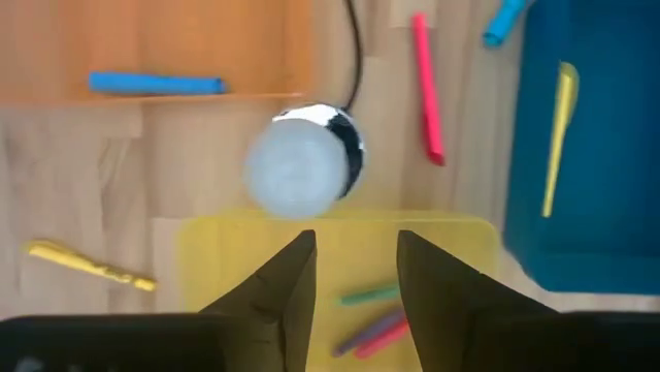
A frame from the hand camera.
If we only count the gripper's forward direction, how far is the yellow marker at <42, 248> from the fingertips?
around 0.195 meters
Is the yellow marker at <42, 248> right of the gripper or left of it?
left
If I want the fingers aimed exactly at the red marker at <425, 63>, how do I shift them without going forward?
0.078 meters to the right, 0.056 meters up
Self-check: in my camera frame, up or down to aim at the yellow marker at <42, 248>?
down
